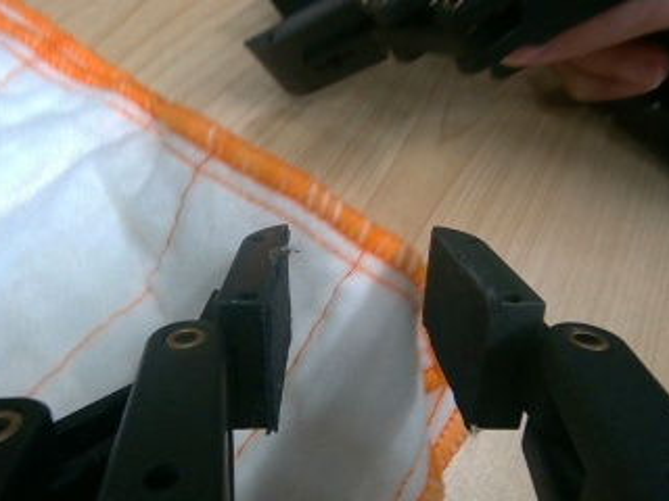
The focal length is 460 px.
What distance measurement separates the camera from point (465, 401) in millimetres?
81

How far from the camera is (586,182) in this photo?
0.177 m

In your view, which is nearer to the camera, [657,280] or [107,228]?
[107,228]

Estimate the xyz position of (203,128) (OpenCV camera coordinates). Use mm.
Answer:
(-43, -40, 147)

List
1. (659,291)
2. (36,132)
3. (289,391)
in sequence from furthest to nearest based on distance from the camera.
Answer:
(659,291)
(36,132)
(289,391)

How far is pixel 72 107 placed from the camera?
14.0 cm

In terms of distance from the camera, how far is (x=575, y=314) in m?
0.150

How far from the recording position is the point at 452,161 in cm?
16.8

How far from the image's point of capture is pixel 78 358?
0.113 m

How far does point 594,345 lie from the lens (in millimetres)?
68

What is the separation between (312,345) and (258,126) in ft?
0.273

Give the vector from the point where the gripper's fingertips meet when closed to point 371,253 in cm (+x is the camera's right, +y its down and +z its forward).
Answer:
(0.5, -0.7, 1.8)

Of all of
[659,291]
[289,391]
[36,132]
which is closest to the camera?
[289,391]

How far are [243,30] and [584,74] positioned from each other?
4.95 inches

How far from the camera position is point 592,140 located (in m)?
0.188

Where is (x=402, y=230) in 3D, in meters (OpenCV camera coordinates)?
(0.022, -0.006, 0.149)

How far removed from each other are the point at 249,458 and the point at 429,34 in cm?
11.4

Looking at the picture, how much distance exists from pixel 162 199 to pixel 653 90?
6.91 inches

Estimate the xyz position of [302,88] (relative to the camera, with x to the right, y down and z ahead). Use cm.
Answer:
(-1.1, -5.3, 14.9)

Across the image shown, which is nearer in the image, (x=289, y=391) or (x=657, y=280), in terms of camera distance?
(x=289, y=391)

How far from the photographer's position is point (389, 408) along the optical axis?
11.2 cm

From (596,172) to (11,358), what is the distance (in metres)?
0.204

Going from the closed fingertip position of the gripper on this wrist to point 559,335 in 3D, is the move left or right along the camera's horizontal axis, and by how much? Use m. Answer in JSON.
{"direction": "right", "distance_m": 0.029}

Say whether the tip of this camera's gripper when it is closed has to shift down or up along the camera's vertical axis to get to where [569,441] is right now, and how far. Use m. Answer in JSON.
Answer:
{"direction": "down", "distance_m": 0.018}

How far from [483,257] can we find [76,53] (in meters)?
0.150

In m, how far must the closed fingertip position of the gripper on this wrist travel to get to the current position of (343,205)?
0.039
